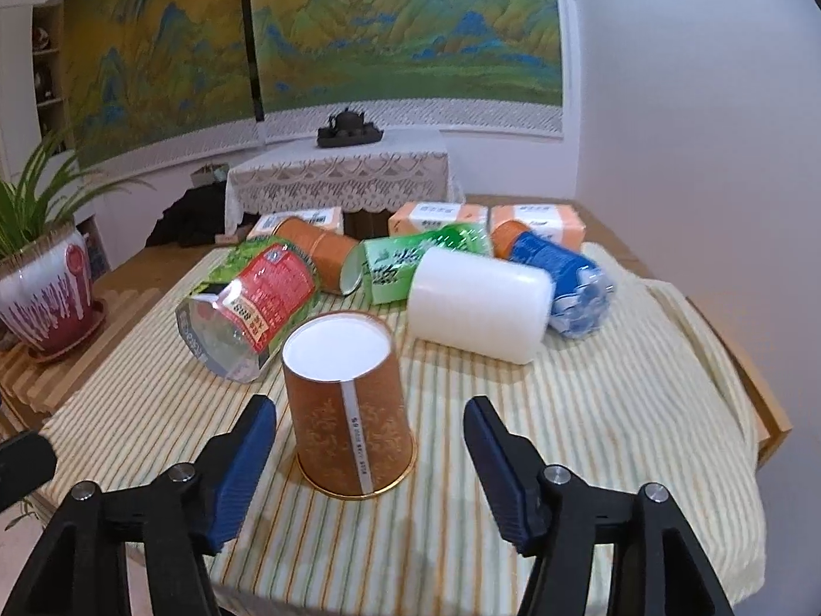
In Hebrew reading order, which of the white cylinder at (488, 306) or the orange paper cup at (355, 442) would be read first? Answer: The white cylinder.
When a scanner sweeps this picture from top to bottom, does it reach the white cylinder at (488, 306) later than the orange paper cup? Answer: No.
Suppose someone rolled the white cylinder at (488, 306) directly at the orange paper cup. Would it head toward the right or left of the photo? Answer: Left.
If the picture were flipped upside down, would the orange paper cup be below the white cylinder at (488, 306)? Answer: No.
